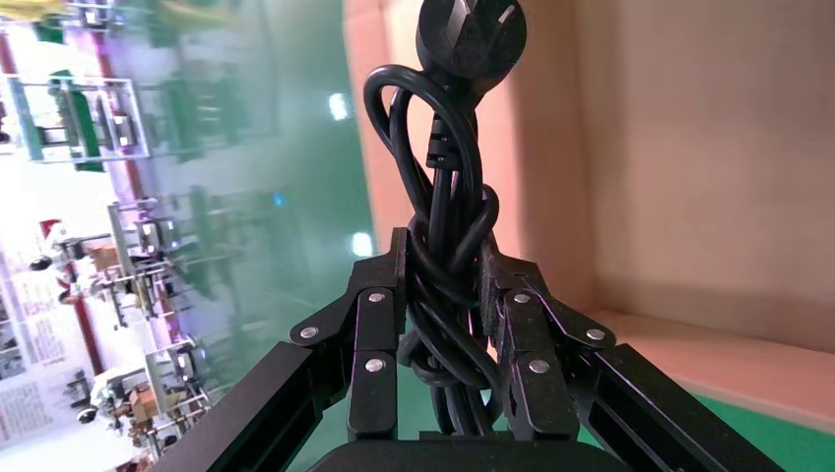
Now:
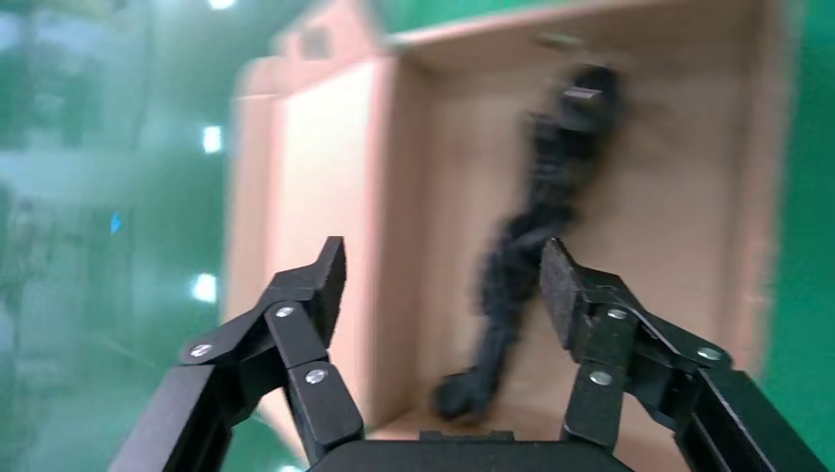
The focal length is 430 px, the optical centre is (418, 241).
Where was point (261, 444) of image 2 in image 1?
hidden
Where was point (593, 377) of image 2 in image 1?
on the gripper
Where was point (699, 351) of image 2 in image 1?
on the gripper
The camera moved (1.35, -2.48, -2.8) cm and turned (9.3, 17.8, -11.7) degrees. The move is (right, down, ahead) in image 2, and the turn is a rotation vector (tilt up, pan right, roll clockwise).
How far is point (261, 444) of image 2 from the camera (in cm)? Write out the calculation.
Match in image 1: hidden, so can't triangulate
Depth ≈ 39.7 cm
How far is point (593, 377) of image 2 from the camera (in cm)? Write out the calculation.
Match in image 1: it moves with the camera, so can't triangulate
Depth ≈ 9.5 cm
